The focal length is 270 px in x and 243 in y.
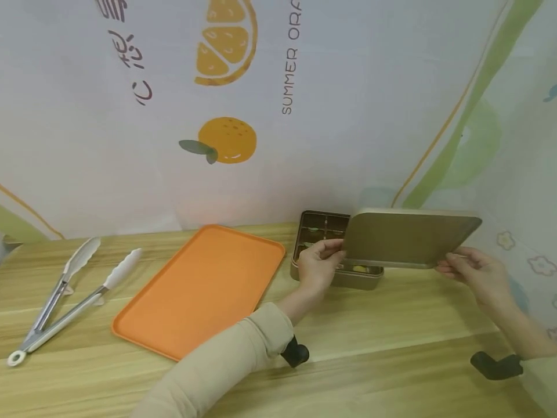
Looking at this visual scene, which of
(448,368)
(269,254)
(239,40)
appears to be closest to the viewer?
(239,40)

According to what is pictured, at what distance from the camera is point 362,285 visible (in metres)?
0.55

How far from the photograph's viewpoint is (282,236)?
646mm

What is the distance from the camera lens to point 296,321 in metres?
0.37

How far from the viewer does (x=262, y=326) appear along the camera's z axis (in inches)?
13.59

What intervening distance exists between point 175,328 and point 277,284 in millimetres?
194

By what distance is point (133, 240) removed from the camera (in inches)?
25.12

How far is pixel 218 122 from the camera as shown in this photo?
444 mm

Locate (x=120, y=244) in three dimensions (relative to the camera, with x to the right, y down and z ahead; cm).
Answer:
(-34.9, 8.7, 63.2)

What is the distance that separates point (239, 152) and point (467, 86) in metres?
0.41

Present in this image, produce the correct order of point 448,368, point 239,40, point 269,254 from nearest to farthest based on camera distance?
point 239,40 < point 448,368 < point 269,254

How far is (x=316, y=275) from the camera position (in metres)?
0.41

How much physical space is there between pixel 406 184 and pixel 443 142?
13.0 cm

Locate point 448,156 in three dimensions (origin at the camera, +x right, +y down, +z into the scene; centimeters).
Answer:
(36.6, -12.6, 56.5)

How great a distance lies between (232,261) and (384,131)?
1.462 feet

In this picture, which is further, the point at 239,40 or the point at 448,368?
the point at 448,368

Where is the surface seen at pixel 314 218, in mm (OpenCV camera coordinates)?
(86, 25, 644)

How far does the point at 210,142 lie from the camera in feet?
1.53

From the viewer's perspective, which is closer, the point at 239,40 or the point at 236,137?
the point at 239,40

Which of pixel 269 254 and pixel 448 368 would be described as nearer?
pixel 448 368

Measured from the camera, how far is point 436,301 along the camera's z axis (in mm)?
525

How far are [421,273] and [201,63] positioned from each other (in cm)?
59.7

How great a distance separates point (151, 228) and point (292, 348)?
1.426 ft
